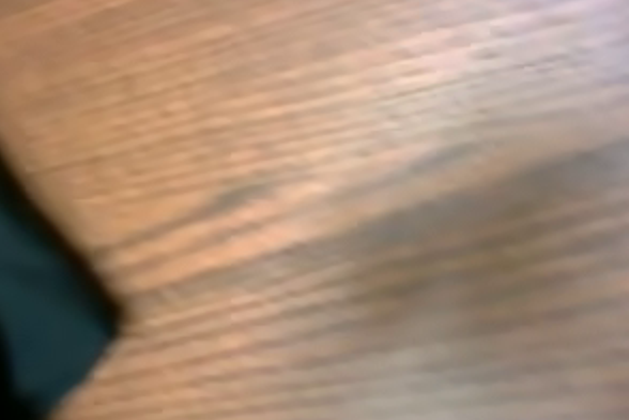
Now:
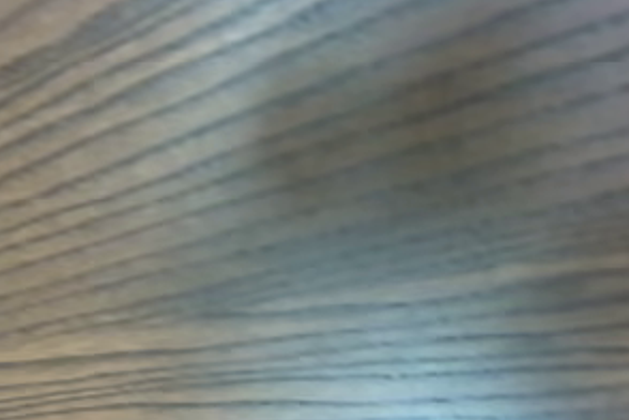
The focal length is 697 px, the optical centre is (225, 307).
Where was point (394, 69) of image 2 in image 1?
out of view
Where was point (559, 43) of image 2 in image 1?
out of view
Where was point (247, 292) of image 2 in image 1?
out of view
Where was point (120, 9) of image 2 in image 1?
[407, 215]
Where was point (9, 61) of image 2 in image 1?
[289, 245]
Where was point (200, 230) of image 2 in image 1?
out of view
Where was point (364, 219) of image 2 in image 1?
out of view
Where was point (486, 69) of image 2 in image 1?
out of view
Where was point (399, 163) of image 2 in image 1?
out of view
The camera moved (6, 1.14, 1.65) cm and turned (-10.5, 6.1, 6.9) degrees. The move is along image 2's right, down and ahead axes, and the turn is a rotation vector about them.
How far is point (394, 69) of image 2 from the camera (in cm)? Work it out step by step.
In image 1: out of view, so can't triangulate
Depth by eye ≈ 19.2 cm
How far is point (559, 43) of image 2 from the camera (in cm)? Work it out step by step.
In image 1: out of view, so can't triangulate
Depth by eye ≈ 18.0 cm
